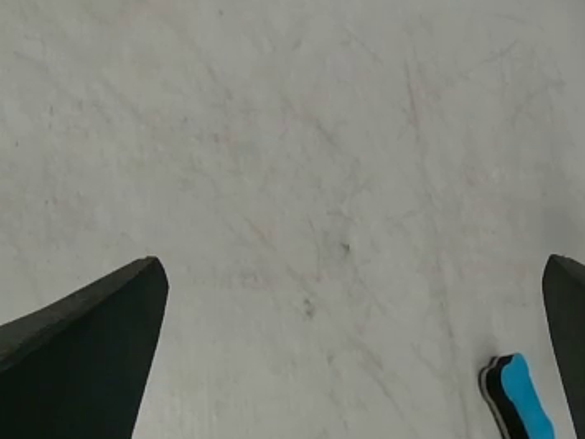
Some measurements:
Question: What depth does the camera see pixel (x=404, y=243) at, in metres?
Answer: 0.420 m

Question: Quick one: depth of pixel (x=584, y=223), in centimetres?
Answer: 65.1 cm

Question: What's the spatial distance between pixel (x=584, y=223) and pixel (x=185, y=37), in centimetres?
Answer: 48.9 cm

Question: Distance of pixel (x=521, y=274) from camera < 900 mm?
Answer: yes

